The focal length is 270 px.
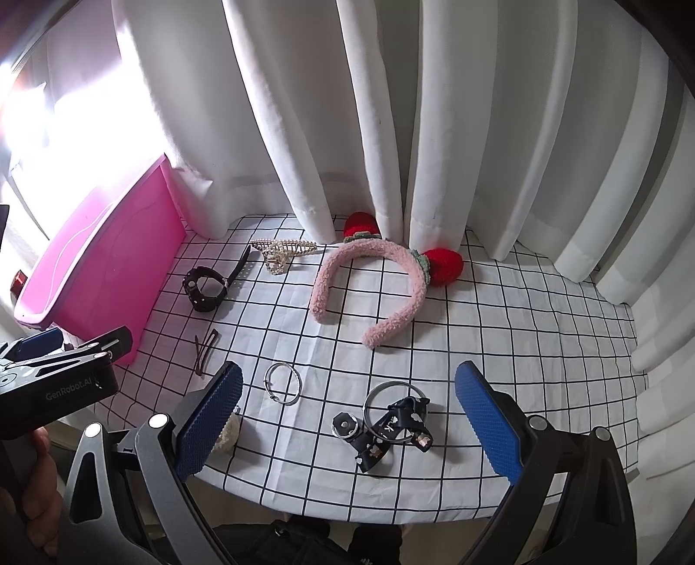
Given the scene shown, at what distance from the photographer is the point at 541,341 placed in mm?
300

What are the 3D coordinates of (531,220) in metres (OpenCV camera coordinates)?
(0.302, -0.126, 0.355)

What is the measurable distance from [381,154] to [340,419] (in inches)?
11.83

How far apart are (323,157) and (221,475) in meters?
0.453

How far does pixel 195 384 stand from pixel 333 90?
41.9 centimetres

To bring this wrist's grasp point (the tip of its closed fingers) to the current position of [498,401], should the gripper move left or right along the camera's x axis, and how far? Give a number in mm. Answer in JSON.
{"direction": "right", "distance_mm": 49}

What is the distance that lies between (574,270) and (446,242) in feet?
0.824

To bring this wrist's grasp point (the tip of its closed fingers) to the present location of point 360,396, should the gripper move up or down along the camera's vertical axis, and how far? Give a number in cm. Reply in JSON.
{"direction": "down", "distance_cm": 7.4}

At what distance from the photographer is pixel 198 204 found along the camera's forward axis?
39.0 centimetres

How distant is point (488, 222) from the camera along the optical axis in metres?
0.368

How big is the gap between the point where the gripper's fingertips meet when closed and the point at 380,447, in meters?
0.168

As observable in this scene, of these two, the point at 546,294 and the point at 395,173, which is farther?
the point at 546,294

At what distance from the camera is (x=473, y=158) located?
259mm

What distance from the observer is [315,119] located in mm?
311

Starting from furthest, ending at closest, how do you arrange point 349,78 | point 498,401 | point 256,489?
point 349,78
point 256,489
point 498,401

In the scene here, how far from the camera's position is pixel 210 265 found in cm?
41.2

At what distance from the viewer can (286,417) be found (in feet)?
0.893

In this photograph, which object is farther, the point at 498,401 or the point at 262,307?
the point at 262,307

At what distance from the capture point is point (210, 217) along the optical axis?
0.414 m

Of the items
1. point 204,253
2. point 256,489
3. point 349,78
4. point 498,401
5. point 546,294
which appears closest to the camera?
point 498,401

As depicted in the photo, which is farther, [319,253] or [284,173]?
[319,253]

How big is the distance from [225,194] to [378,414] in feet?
1.400

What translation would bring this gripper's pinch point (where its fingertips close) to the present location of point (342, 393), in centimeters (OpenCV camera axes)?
(-0.9, 7.1, 15.7)

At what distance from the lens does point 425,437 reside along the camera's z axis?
0.742ft

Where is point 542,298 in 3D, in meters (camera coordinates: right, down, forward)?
(0.305, 0.003, 0.340)

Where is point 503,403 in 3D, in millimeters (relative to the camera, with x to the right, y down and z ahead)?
(51, 36, 73)

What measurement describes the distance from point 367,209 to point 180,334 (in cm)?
35.2
